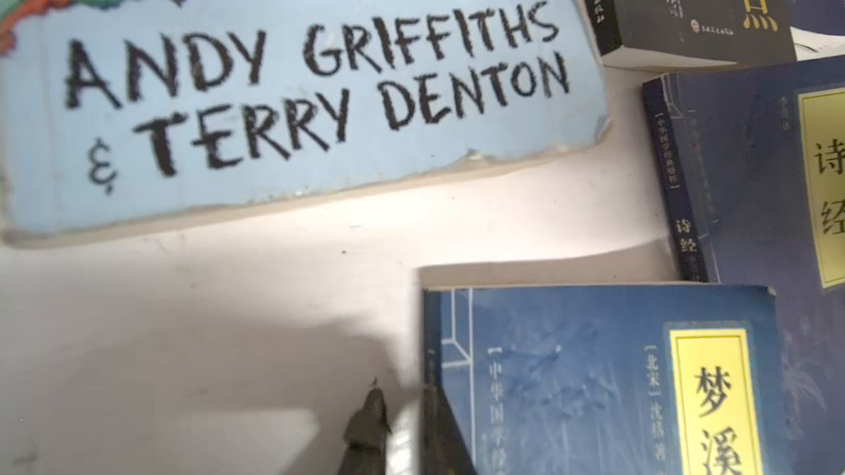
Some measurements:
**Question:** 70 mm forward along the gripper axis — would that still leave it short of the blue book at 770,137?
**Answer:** Yes

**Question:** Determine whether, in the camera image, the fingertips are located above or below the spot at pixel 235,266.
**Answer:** Below

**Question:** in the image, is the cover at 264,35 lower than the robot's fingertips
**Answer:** No

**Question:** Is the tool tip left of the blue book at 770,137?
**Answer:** Yes

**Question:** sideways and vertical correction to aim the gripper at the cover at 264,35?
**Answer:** Left 28 mm and up 81 mm

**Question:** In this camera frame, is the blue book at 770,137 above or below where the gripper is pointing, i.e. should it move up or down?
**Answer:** Up

